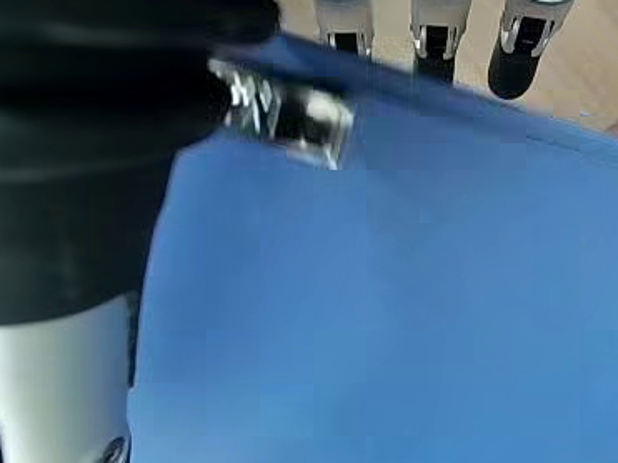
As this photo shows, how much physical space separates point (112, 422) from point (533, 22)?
0.127 m

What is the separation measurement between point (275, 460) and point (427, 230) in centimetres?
7.0

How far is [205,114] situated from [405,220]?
0.080 meters

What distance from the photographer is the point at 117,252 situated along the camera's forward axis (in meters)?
0.067

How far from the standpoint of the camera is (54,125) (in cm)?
5.1

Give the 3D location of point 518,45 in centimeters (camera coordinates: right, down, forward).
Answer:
(5.7, -5.0, 13.8)

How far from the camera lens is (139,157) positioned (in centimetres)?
6.0

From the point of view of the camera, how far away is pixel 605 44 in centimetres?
50.6

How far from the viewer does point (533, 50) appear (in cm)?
14.0

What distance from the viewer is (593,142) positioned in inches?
5.48

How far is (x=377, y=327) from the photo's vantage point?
135 millimetres

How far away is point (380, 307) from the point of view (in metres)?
0.134

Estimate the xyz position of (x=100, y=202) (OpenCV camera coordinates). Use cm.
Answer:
(-2.3, -0.3, 6.0)

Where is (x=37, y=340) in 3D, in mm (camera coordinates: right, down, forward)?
(-33, 13, 66)

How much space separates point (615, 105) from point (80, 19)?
62.2 cm

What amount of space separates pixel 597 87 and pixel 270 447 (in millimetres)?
554

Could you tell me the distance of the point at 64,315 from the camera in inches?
2.59
